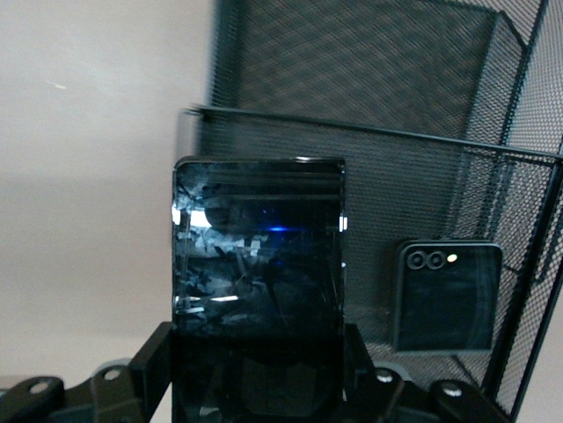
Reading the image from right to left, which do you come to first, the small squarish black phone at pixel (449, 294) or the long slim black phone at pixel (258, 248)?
the small squarish black phone
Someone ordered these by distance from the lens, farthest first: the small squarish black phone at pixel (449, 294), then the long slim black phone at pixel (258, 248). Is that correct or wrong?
correct
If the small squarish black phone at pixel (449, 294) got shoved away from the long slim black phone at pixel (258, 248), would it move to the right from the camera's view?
yes
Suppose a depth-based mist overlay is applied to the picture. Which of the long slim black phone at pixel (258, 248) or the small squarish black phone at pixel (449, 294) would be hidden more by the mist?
the small squarish black phone
